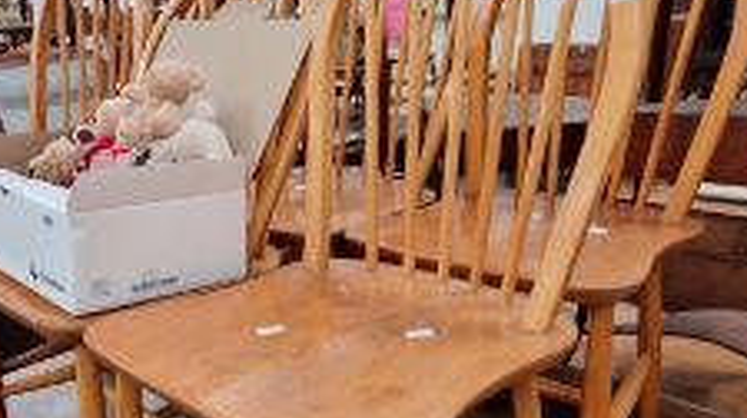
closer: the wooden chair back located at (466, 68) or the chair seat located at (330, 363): the chair seat
